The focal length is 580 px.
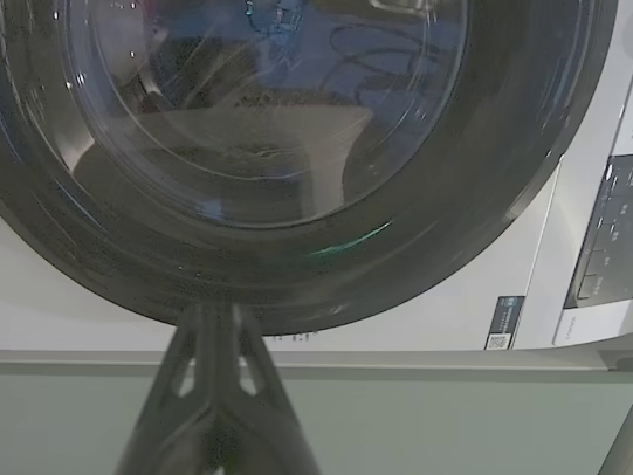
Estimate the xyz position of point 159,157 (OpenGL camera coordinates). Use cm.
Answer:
(-13.4, 6.9, -48.0)

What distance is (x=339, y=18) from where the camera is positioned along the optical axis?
17.25 inches

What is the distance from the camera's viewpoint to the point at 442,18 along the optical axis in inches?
17.21

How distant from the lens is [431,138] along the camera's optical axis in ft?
1.562

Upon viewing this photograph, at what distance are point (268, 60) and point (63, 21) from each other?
161 mm

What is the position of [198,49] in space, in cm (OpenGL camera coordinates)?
(-9.3, 14.8, -44.6)

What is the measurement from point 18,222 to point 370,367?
37.0 cm

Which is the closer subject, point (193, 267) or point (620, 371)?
point (193, 267)

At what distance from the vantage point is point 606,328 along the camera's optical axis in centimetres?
61.1

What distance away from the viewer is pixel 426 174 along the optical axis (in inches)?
19.37

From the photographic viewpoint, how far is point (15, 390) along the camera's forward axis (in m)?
0.605

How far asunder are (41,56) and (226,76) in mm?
142

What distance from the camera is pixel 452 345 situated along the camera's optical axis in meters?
0.591

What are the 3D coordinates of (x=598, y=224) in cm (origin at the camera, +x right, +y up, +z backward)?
(24.5, 1.2, -54.0)

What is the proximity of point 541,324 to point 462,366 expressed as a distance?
0.296 feet

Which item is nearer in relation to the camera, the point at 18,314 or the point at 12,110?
the point at 12,110

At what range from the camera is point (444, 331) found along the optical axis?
0.579 metres

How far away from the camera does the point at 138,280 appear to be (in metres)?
0.487

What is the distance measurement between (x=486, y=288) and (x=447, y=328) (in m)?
0.054

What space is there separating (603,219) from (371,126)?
8.94 inches
